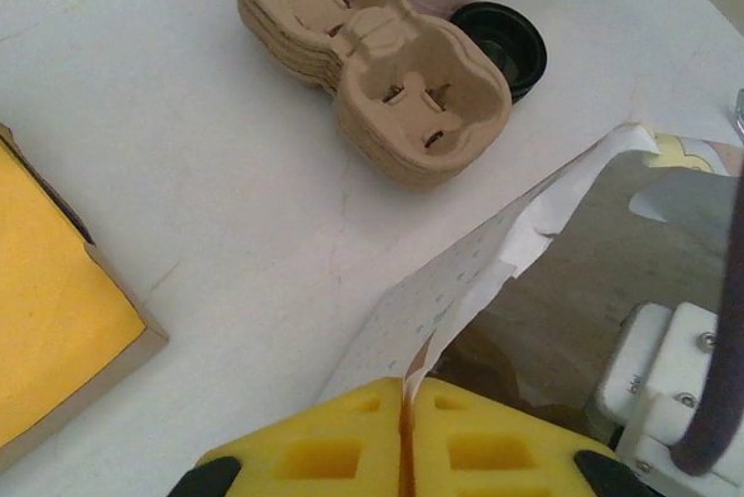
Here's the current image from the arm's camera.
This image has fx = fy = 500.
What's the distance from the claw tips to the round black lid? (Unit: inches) The fingertips are 15.8 inches from the round black lid.
